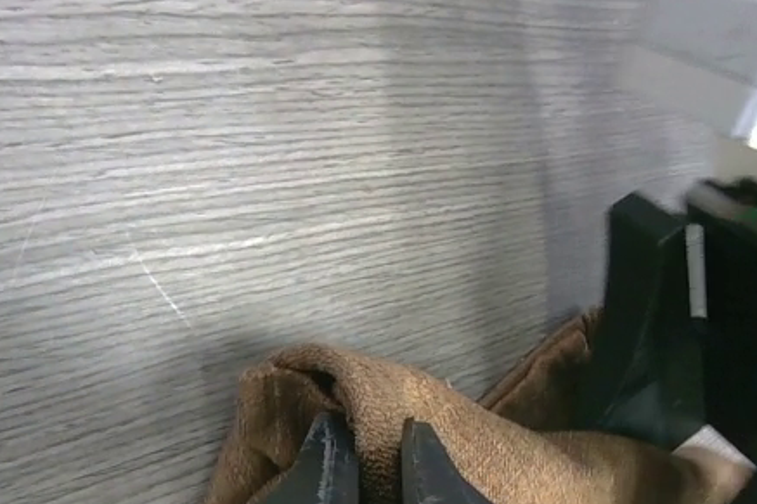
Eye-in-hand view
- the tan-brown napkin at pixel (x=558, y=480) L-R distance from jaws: 4.6 cm to the right
